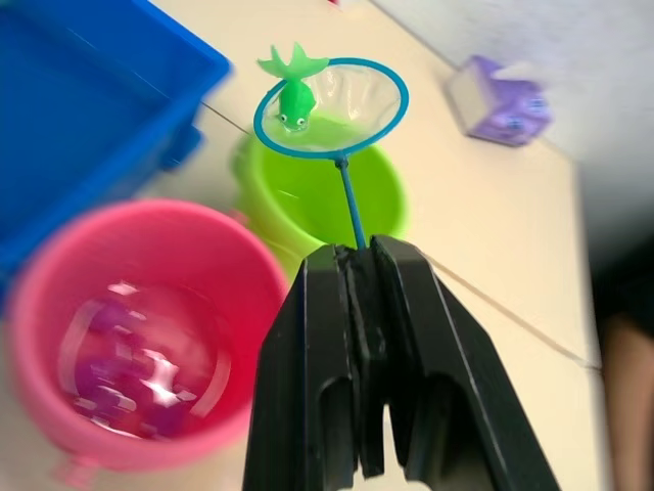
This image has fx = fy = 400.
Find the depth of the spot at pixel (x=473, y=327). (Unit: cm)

I'd estimate 6.3 cm.

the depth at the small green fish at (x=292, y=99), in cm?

Around 21.2 cm.

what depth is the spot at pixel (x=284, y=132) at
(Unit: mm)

Roughly 199 mm.

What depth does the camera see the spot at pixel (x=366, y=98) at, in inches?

Approximately 8.1 in.

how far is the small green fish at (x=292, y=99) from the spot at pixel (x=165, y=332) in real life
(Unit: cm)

It comes to 14.8 cm.

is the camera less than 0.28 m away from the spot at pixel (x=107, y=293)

yes

